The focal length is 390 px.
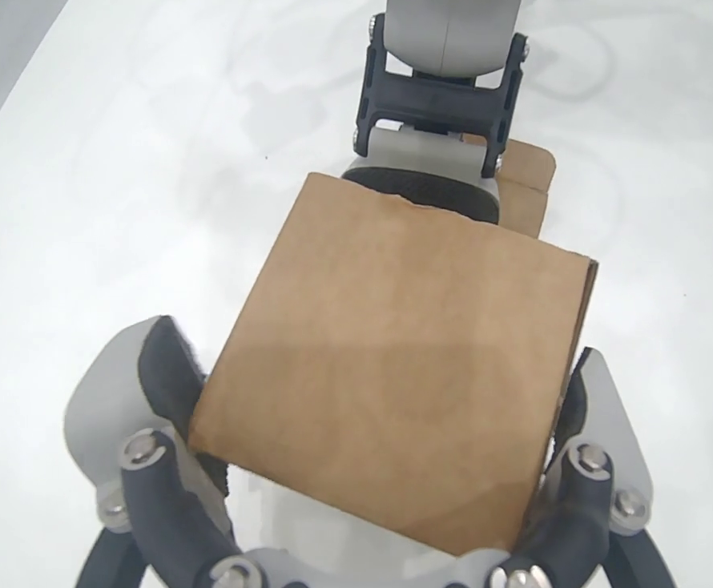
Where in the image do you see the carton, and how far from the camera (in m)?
(406, 352), 0.089 m

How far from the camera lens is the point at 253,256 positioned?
194mm

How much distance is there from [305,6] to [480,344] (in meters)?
0.27

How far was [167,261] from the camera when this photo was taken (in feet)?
0.65

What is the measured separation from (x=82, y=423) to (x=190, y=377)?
27 mm

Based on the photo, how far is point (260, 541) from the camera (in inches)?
5.71

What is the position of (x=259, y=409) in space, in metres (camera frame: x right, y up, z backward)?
(-0.022, -0.027, -0.088)

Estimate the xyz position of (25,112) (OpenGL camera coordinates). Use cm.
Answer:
(-20.9, 11.5, -24.9)

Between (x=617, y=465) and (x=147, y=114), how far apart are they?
0.916 feet

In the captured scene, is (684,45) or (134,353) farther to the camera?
(684,45)

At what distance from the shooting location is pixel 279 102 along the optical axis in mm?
229

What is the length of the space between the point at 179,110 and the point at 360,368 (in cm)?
21.8

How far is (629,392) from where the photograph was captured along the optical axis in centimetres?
15.2

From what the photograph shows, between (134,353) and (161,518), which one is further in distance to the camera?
(134,353)

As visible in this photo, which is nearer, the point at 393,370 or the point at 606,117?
the point at 393,370

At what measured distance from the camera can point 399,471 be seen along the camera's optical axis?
0.08 meters

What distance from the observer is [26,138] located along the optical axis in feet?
0.79

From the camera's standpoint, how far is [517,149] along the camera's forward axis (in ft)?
0.64
